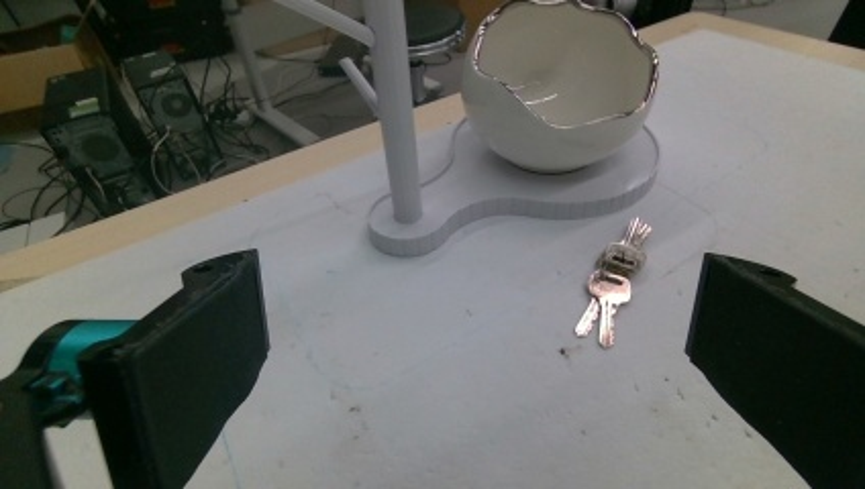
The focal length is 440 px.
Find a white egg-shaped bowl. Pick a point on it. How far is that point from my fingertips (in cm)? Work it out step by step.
Where the fingertips would meet: pixel (470, 273), depth ~ 11.4 cm
White egg-shaped bowl: pixel (560, 70), depth ~ 35.7 cm
Ahead = object depth - fingertip depth = 35.7 - 11.4 = 24.3 cm
Right of the fingertips ~ 9.3 cm
Down from the fingertips ~ -14.9 cm
Straight-line distance = sqrt(ahead**2 + right**2 + down**2) = sqrt(24.3**2 + 9.3**2 + (-14.9)**2) = 30.0 cm
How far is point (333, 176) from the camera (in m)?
0.375
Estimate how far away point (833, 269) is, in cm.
27.0
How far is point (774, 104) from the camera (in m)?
0.416
